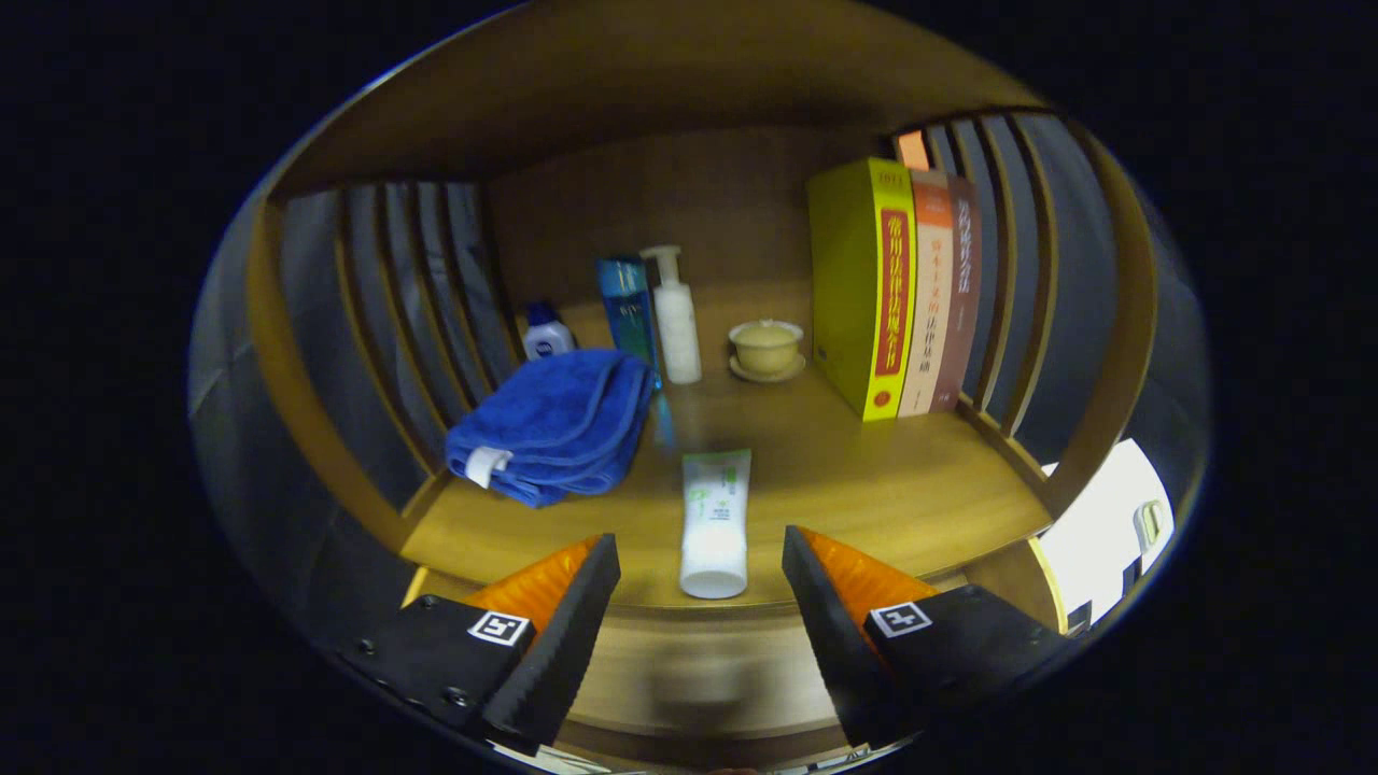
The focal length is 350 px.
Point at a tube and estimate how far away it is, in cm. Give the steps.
Location: (715, 523)
Edge pixels: (682, 523), (746, 525)
Span in pixels = sqrt((746 - 682)^2 + (525 - 523)^2) = 64 px
Physical span: about 3.7 cm
Distance = focal length * physical span / span in pixels = 350 * 3.7 / 64 = 20.2 cm
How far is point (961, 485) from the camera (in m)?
0.218
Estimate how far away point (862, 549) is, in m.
0.192
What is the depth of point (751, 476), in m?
0.273
